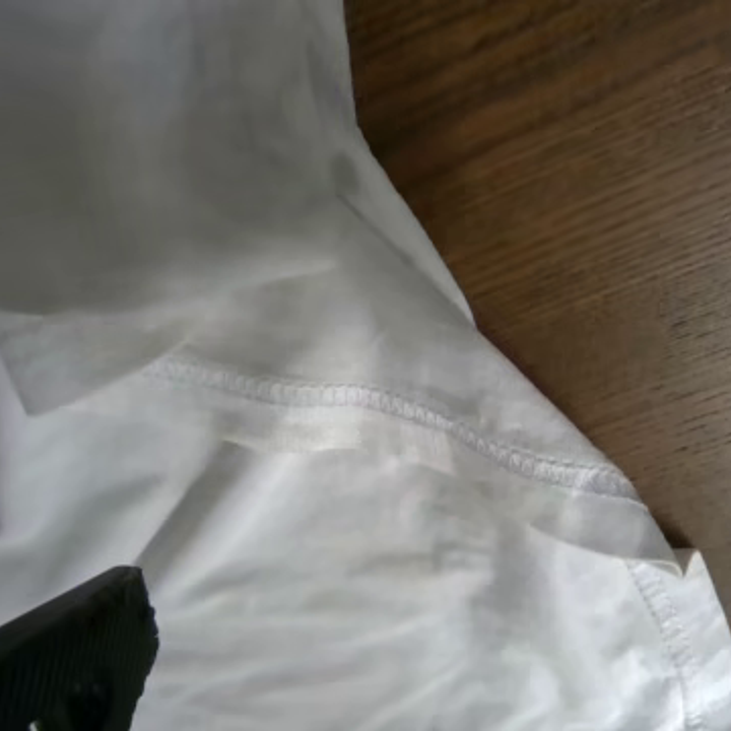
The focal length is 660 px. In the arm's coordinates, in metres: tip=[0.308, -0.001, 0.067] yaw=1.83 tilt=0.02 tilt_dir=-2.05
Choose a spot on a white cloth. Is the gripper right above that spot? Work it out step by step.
White cloth: pixel (165, 376)
Spot straight below the gripper: (466, 382)
Offset right in the image ~ -0.074 m
Offset up in the image ~ 0.001 m
Image right, in the arm's axes = (cos(yaw), sin(yaw)) = (cos(1.83), sin(1.83)) = (-0.256, 0.967)
Image up, in the arm's axes = (-sin(yaw), cos(yaw)) = (-0.967, -0.256)
Move = offset right * image right + offset up * image up = -0.074 * (-0.256, 0.967) + 0.001 * (-0.967, -0.256) = (0.018, -0.072) m
Target = tip + move = (0.308, -0.001) + (0.018, -0.072) = (0.326, -0.073) m
Distance to move = sqrt(0.018**2 + (-0.072)**2) = 0.074 m
Lined up (within 0.02 m)? 0.074 >= 0.02, so no
